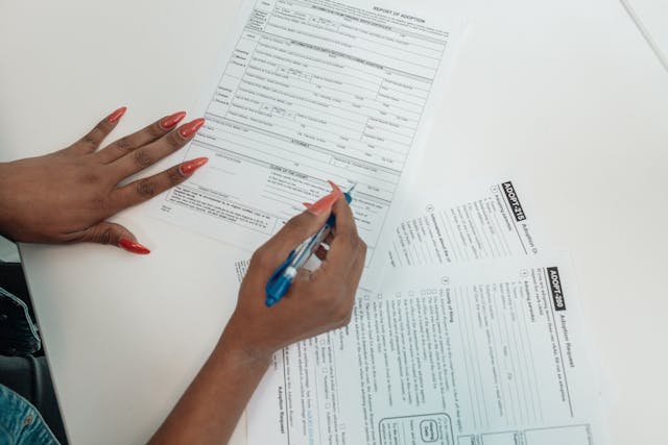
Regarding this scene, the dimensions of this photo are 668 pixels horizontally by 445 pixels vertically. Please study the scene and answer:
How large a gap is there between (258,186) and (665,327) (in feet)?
1.67

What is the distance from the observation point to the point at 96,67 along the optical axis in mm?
728

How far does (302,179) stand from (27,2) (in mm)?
510

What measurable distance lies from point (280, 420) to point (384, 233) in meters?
0.25

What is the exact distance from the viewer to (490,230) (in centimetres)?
61

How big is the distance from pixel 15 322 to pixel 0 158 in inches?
10.3

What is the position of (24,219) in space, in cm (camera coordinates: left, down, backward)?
(39, 0, -64)

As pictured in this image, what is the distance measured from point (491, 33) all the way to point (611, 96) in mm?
171

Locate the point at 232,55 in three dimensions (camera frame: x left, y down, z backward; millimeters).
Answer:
(143, -234, -711)

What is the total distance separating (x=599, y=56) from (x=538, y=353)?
387mm

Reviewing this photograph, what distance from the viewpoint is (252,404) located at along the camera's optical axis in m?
0.59

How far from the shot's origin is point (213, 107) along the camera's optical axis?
0.70 m

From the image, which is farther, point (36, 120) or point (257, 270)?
point (36, 120)

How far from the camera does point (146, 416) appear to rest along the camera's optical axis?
0.59 meters

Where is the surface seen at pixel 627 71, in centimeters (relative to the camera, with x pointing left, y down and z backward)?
(-37, -19, -65)

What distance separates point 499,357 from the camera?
1.89ft

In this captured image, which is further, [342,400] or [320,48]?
[320,48]

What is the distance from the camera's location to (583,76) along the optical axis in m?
0.65

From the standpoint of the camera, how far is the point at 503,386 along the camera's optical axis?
57 cm

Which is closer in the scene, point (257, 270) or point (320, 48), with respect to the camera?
point (257, 270)

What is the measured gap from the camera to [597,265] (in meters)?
0.60
